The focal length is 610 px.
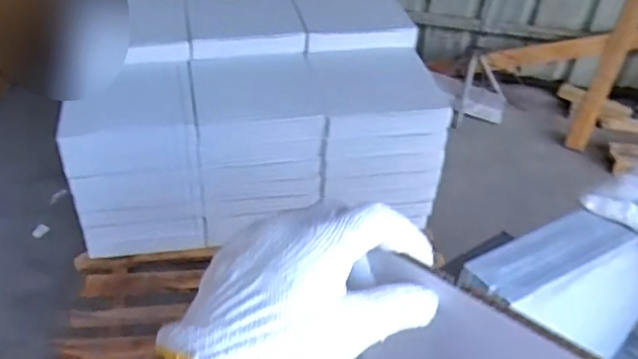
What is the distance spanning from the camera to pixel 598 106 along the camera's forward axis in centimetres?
219.4

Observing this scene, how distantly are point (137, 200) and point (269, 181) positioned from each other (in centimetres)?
32.9

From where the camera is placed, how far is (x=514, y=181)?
7.142 feet

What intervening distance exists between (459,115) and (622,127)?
58.9 centimetres

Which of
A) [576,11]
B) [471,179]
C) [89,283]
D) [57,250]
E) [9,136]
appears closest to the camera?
[89,283]

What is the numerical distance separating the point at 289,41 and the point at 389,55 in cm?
26.9

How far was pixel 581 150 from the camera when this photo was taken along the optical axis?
7.358 feet

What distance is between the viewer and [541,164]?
7.317 feet

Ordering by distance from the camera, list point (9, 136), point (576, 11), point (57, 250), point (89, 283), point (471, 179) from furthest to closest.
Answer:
point (576, 11) > point (471, 179) > point (9, 136) > point (57, 250) > point (89, 283)

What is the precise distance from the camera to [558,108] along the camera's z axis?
2.45m

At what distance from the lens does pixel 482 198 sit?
6.999 feet

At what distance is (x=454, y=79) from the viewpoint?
90.86 inches

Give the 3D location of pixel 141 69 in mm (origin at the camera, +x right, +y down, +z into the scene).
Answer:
(-428, -265, 1448)

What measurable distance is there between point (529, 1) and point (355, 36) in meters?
1.05

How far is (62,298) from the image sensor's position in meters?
1.55

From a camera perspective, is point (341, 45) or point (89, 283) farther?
point (341, 45)

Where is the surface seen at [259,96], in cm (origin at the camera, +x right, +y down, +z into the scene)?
(-14.9, -20.6, 151.5)

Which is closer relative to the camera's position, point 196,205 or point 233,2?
point 196,205

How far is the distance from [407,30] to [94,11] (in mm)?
822

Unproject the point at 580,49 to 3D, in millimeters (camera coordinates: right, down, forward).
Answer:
(1022, -510, 2455)

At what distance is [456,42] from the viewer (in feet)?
8.26

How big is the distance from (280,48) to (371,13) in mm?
294

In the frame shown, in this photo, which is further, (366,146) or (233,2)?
(233,2)
